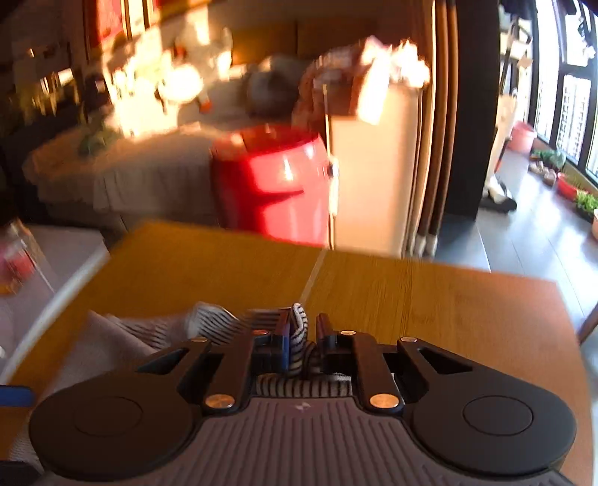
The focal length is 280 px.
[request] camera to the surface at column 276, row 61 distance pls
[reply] 102.3 centimeters
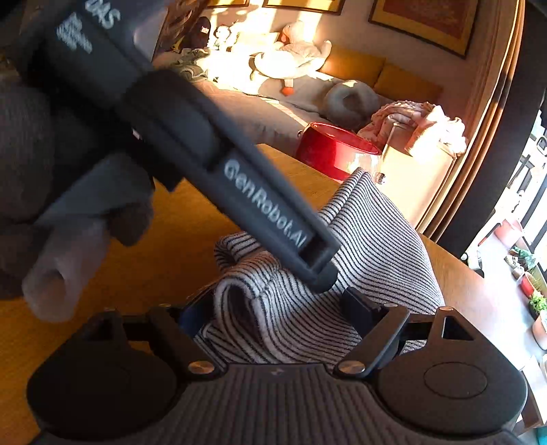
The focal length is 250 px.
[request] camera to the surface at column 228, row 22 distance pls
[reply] 168.6 centimeters
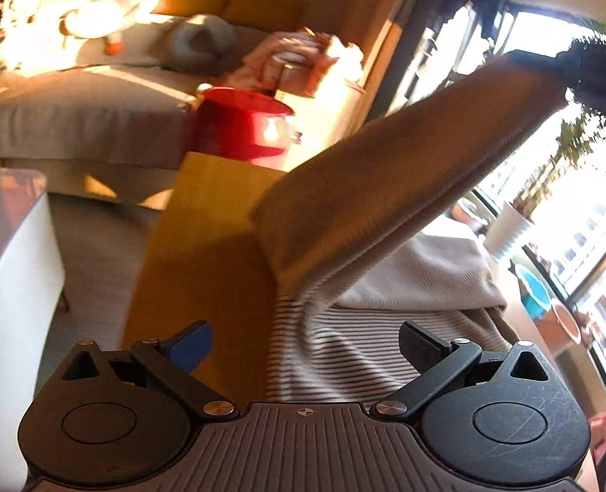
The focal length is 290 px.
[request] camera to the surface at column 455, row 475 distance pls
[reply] 3.7 centimeters
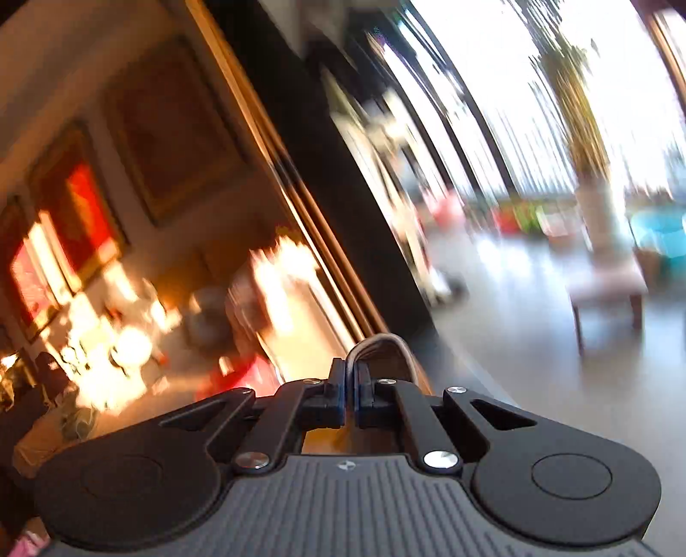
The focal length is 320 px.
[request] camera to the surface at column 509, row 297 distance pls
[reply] 160.8 centimeters
